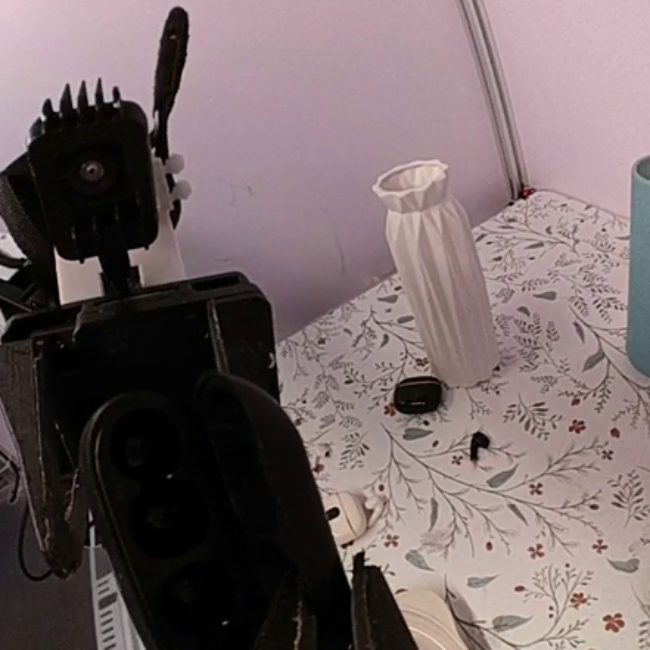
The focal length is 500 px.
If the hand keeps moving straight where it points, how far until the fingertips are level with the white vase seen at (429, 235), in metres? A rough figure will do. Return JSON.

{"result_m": 0.36}

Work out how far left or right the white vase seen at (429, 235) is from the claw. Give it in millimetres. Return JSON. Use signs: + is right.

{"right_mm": 90}

